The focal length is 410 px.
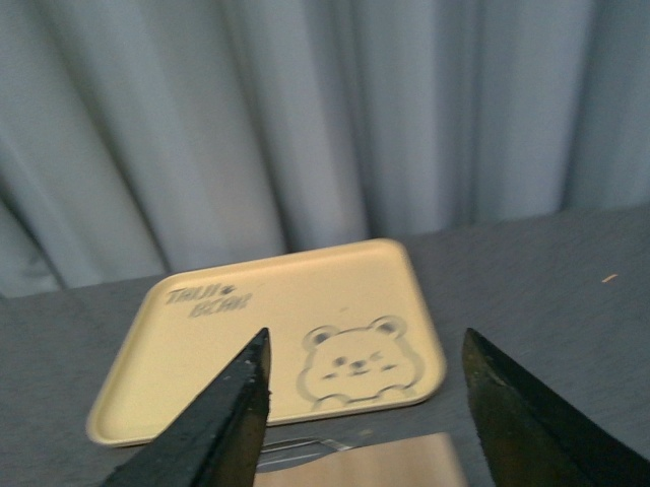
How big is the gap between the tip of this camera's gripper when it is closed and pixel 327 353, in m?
0.309

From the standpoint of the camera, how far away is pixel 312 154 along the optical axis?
0.461m

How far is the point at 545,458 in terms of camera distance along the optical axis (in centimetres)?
6.9

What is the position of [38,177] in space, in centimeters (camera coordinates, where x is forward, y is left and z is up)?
(44.8, 32.1, 8.0)

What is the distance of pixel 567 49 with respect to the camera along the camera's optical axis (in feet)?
1.316

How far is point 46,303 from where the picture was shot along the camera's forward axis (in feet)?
1.884

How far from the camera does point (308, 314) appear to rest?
456 mm

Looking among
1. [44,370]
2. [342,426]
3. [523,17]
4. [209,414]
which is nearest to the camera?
[209,414]

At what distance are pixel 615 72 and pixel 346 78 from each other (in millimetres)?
295

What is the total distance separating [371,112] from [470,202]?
0.180m

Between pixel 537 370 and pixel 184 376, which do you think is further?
pixel 184 376

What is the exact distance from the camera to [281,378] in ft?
1.252

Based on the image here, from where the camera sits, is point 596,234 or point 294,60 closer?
point 294,60

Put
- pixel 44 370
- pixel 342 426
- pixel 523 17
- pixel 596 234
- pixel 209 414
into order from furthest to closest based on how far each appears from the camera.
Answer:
pixel 596 234 → pixel 44 370 → pixel 523 17 → pixel 342 426 → pixel 209 414

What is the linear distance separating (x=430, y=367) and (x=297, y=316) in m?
0.160

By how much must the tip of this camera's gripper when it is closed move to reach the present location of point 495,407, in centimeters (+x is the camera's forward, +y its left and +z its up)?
(-1.7, -2.7, -1.0)

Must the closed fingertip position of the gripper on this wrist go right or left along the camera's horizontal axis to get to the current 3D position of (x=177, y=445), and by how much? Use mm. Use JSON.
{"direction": "left", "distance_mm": 31}

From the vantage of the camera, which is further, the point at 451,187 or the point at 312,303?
the point at 451,187

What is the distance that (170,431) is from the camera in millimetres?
66

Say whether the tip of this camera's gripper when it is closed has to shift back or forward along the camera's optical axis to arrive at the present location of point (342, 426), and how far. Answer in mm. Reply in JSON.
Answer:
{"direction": "forward", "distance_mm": 232}

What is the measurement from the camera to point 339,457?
0.297 metres

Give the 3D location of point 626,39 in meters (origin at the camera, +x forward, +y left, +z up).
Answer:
(0.421, -0.315, 0.220)

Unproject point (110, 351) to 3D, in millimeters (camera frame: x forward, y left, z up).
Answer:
(463, 249, -119)

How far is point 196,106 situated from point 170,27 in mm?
73

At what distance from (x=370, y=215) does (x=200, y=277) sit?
24.4cm

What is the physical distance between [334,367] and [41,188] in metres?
0.387

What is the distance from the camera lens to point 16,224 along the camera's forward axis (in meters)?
0.512
